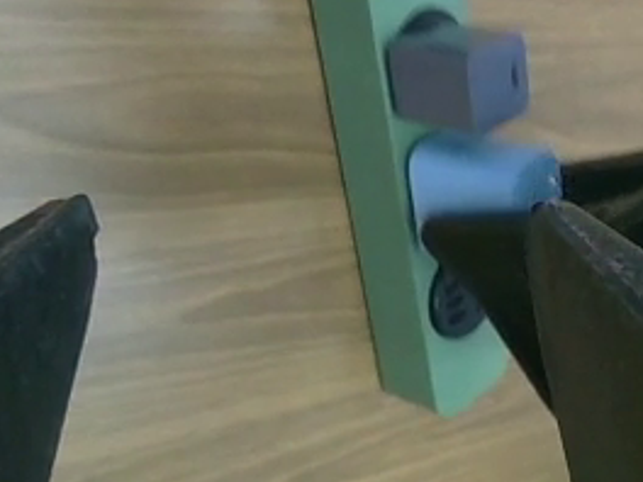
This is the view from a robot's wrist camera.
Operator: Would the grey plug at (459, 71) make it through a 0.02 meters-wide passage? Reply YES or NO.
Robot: NO
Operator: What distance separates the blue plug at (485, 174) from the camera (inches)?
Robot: approx. 11.6 inches
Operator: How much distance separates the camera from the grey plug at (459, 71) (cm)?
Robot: approx. 28.0 centimeters
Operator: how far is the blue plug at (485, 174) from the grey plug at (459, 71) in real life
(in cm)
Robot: approx. 3.6 centimeters
